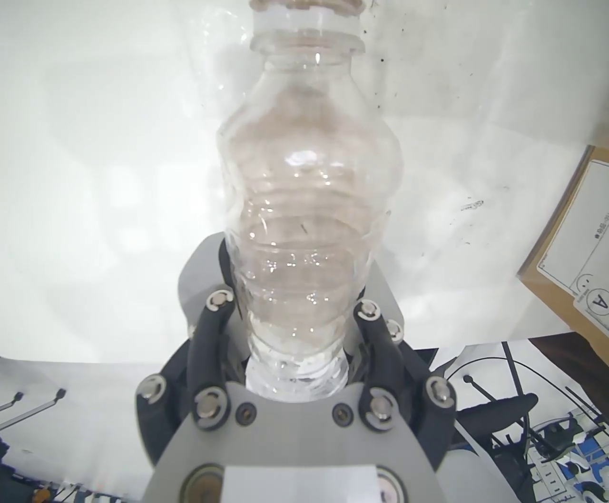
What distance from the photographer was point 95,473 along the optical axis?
181.7cm

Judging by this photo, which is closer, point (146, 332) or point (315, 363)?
point (315, 363)

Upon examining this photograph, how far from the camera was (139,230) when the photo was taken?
127mm

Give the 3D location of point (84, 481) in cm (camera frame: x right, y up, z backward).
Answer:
(-207.1, -221.5, -188.6)

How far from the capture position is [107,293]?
0.15m

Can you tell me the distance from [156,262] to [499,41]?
205 millimetres

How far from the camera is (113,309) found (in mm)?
163

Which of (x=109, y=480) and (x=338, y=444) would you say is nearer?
(x=338, y=444)

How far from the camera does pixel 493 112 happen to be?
0.326ft

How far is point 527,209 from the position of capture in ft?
0.43

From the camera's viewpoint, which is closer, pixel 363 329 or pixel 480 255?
pixel 363 329

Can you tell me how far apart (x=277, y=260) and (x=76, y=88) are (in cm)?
11.2

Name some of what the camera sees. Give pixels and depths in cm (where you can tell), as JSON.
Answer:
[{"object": "white table", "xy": [96, 167], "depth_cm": 10.5}, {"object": "clear plastic bottle", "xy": [310, 190]}]

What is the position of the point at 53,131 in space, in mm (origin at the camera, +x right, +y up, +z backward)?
(-111, 56, -93)

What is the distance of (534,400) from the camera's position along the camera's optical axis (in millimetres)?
1007

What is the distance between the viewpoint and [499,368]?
156.9cm

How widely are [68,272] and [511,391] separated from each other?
2.80 meters

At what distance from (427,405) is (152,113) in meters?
0.15
